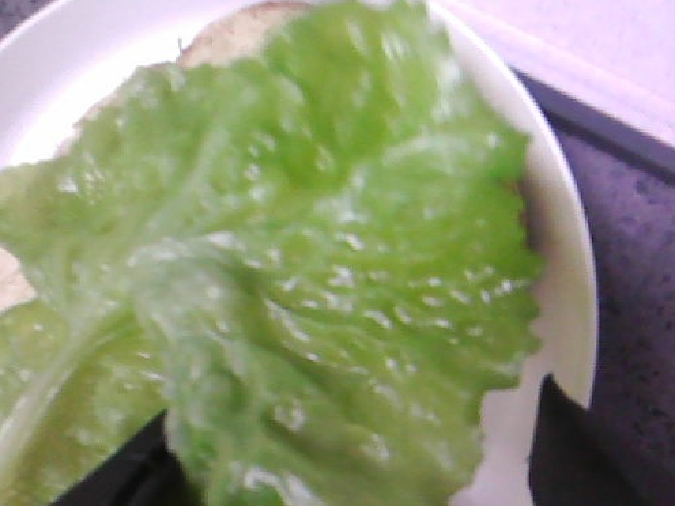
| the plate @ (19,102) side-to-side offset from the gripper axis (inches; positive means left) | 4 |
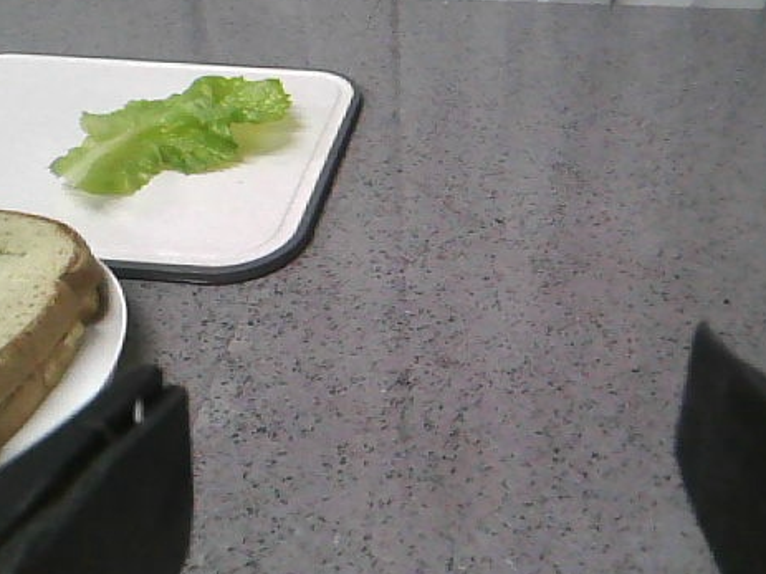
| the lettuce side-to-side offset from the gripper axis (inches; positive means left) | 7 |
